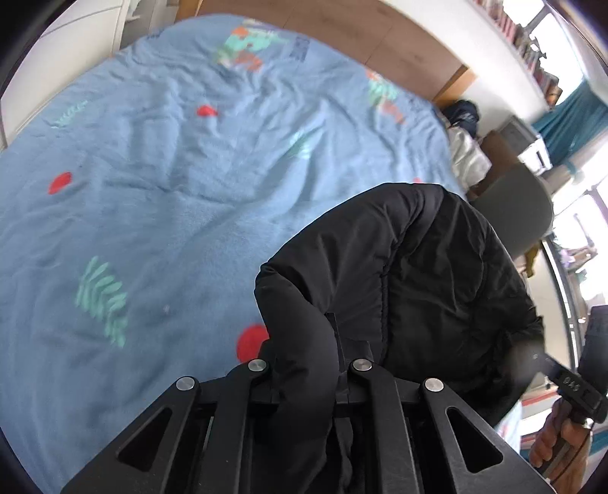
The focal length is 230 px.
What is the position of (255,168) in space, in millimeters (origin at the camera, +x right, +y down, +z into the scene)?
(-78, -132, 320)

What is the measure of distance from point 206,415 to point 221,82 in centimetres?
61.5

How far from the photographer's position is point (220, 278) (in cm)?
22.0

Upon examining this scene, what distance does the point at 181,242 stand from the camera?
215 millimetres

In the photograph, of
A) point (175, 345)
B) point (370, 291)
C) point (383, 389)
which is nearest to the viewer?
point (383, 389)

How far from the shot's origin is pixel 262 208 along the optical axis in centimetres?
28.8

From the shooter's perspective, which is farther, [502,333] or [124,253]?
[124,253]

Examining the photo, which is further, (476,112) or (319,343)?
(476,112)

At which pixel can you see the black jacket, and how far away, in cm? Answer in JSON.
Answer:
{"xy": [399, 274], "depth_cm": 16.9}

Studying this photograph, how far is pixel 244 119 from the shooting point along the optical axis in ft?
1.215

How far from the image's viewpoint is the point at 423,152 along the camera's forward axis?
28.21 inches

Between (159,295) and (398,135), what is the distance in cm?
77.9

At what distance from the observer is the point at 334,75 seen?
640 millimetres

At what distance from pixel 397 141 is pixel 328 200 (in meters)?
0.455

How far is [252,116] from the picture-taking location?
38.5 centimetres

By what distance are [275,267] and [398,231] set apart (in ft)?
0.328

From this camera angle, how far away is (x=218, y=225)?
0.800 ft

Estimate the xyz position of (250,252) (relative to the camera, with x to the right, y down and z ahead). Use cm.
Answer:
(-6.4, -0.6, 25.0)
